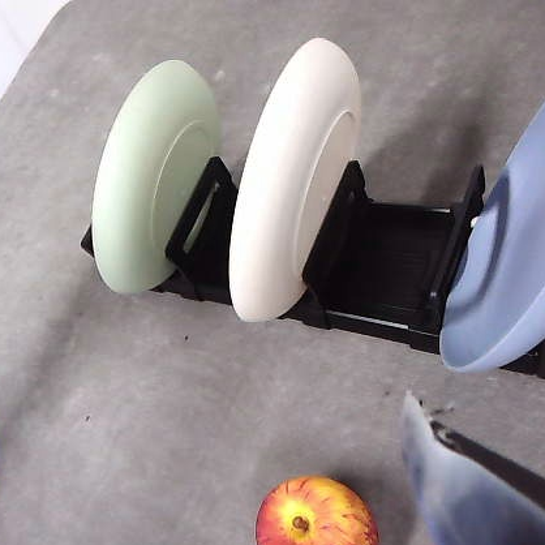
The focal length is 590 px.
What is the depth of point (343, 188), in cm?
46.5
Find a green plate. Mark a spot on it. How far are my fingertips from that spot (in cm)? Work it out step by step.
Where the fingertips would meet: pixel (204, 424), depth ≈ 13.4 cm
Green plate: pixel (157, 176), depth ≈ 44.6 cm
Ahead = object depth − fingertip depth = 44.6 − 13.4 = 31.2 cm
Right of the fingertips ≈ -3.6 cm
Down from the fingertips ≈ -12.8 cm
Distance = √(ahead² + right² + down²) = √(31.2² + (-3.6)² + (-12.8)²) = 33.9 cm
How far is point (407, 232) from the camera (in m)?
0.48
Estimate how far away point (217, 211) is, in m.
0.57
